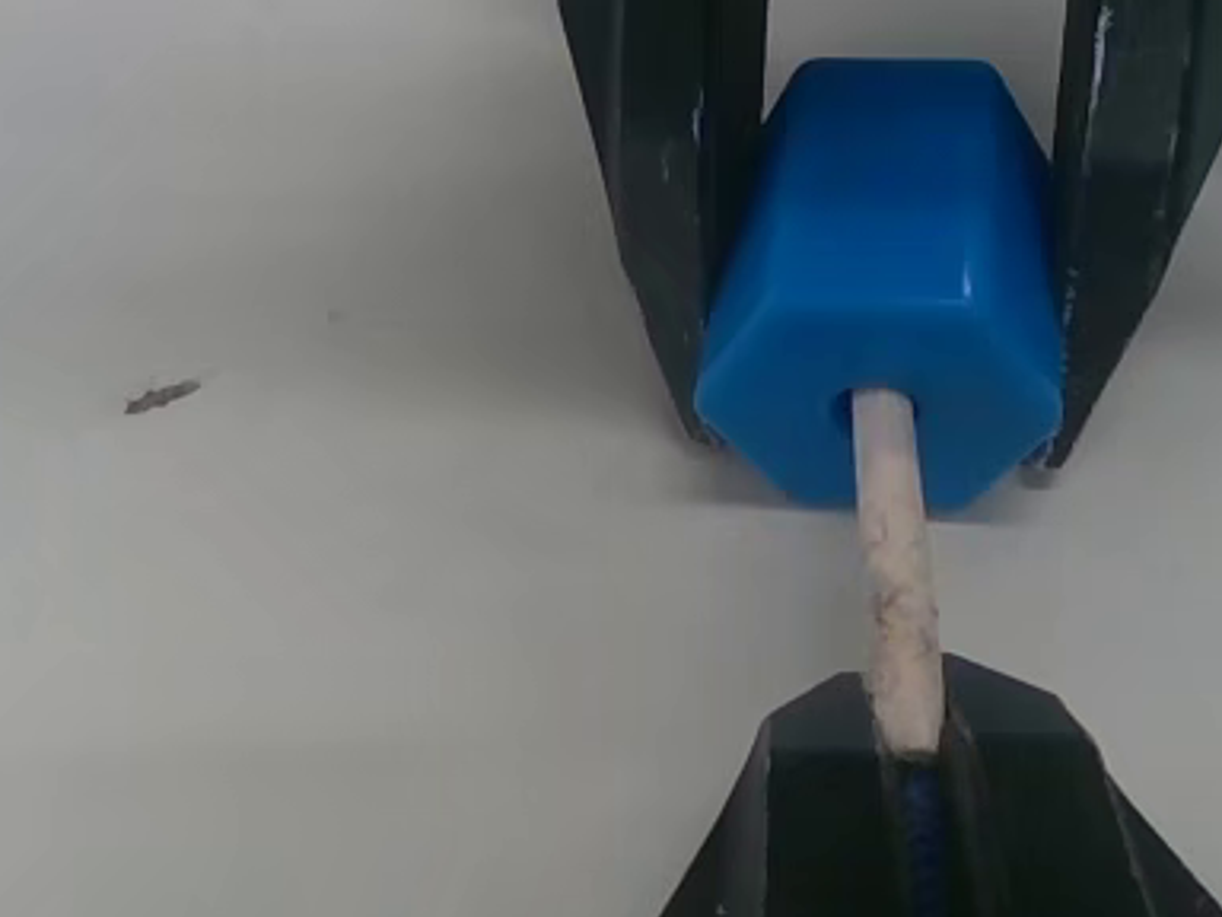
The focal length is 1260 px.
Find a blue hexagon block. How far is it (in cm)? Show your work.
Pixel: (889, 265)
Edge pixels: (723, 284), (1048, 284)
Size in pixels = 1048 - 723 = 325 px
True size: about 2.8 cm
Depth = focal length * true size / size in pixels = 1260 * 2.8 / 325 = 10.9 cm
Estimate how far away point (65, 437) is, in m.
0.130
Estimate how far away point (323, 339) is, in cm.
13.5
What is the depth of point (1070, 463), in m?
0.125
